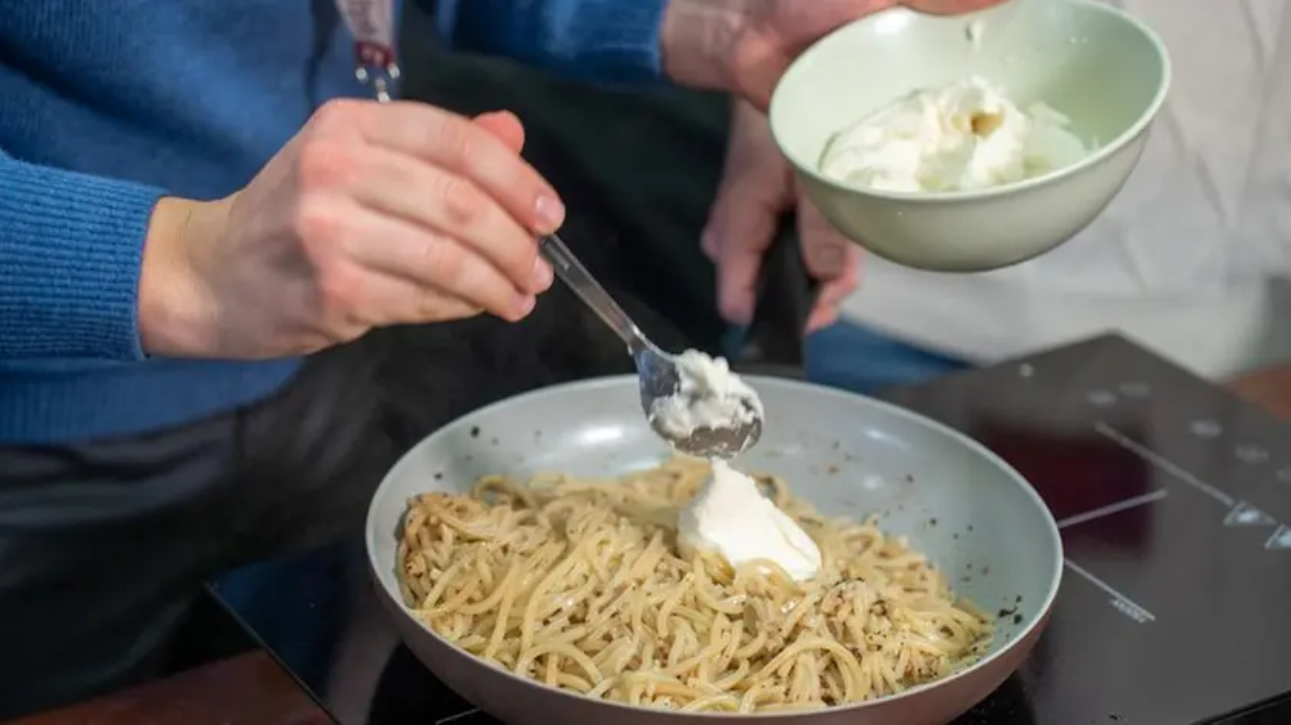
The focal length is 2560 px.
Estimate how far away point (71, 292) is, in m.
0.88
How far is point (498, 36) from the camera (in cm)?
118.0
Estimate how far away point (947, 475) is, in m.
1.00
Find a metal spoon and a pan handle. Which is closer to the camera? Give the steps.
Metal spoon: at (650, 363), depth ≈ 96.2 cm
Pan handle: at (781, 304), depth ≈ 113.9 cm
Comparison: 96.2 < 113.9
Answer: metal spoon
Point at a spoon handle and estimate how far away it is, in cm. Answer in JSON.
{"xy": [589, 291], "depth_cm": 92.4}
